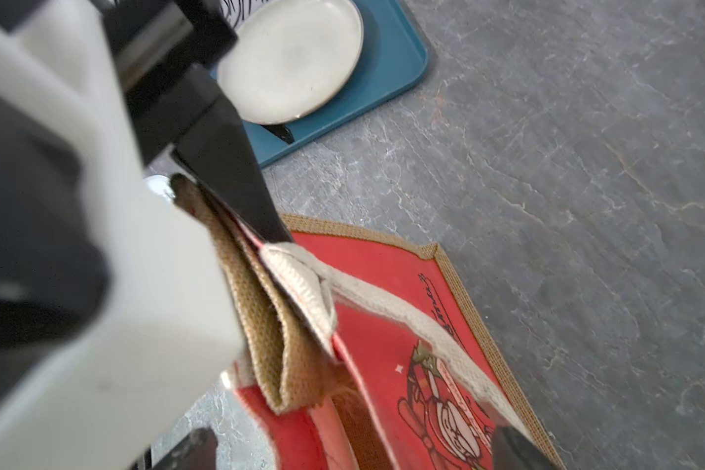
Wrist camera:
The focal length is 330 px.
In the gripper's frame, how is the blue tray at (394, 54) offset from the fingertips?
0.045 m to the right / 0.112 m up / 0.404 m forward.

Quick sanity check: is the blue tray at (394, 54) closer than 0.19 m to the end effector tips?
No.

